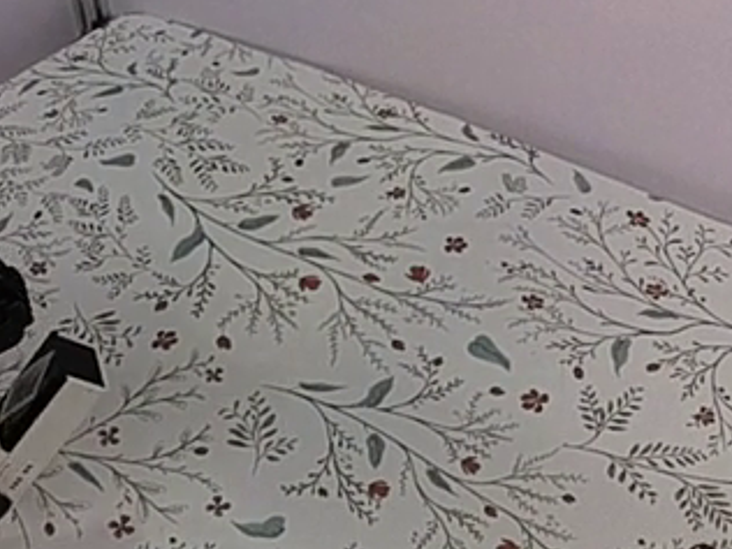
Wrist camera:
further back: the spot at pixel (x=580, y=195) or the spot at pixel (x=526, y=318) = spot at pixel (x=580, y=195)
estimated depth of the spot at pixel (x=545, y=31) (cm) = 58.3
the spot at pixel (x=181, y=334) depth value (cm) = 50.5
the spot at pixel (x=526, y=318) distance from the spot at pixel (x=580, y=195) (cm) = 14.0
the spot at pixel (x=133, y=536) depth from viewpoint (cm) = 40.1
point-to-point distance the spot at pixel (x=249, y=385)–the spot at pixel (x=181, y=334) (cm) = 6.4
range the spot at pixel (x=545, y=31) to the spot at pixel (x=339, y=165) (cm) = 19.6
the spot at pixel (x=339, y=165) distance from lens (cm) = 63.1
